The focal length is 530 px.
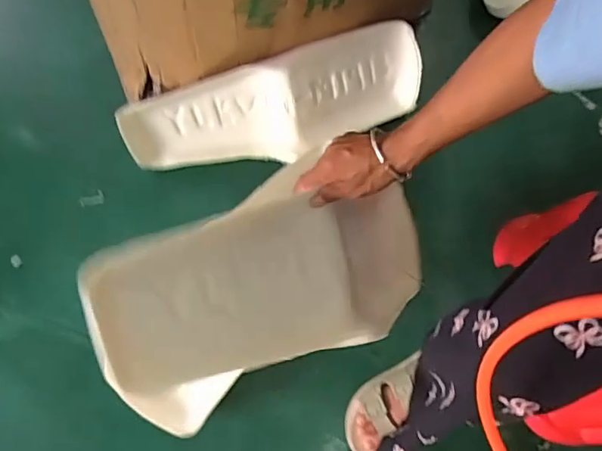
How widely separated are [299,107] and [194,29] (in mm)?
222

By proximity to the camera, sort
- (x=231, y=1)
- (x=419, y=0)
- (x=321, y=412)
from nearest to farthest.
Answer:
(x=231, y=1) < (x=321, y=412) < (x=419, y=0)

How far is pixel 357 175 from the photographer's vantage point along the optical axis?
54.2 centimetres

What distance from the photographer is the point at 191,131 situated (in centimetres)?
96.3

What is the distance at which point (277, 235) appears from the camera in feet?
1.904

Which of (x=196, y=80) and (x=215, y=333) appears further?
(x=196, y=80)

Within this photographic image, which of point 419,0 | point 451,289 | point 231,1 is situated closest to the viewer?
point 231,1

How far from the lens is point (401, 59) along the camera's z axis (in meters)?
0.982

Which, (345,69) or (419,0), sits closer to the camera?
(345,69)

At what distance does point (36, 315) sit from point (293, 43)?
630mm

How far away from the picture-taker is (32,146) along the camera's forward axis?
0.977 meters

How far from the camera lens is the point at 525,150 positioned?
974 millimetres

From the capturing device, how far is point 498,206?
979mm

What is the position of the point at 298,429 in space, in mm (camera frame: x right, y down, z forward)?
(-4, 328, 854)

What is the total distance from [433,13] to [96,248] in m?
0.841

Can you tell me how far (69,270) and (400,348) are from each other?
58.9 centimetres

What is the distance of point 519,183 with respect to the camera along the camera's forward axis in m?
0.976

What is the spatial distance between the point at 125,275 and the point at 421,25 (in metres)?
0.932

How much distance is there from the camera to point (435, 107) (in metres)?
0.492

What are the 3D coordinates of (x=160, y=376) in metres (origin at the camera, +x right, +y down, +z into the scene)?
(-0.117, 0.125, 0.441)

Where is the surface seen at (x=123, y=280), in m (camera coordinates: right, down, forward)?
(-0.146, 0.045, 0.437)

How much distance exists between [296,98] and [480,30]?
0.504 m

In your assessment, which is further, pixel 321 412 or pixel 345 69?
pixel 345 69
